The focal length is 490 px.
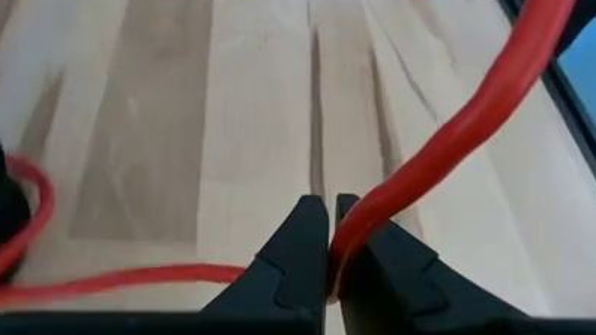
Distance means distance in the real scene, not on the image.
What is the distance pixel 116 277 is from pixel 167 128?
0.219 ft

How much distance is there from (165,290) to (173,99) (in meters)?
0.09

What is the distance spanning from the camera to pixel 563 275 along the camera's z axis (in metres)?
0.20

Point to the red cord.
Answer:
(347, 233)

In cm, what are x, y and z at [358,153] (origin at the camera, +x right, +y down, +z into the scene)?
(2.6, -0.6, 21.4)

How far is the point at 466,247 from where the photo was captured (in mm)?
197

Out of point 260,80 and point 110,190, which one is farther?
point 260,80

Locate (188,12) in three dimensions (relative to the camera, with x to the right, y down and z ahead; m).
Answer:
(-0.058, -0.081, 0.248)

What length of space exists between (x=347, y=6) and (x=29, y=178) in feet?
0.64

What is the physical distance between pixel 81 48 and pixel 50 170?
0.07m

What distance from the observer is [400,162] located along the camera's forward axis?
0.711ft

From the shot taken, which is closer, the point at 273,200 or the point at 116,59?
the point at 273,200

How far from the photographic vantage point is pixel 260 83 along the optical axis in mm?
227

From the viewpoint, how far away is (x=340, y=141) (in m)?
0.22

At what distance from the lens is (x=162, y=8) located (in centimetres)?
24.6

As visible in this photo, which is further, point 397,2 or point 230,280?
point 397,2

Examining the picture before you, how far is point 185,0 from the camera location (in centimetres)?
25.3

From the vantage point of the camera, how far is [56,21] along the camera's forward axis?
0.731ft
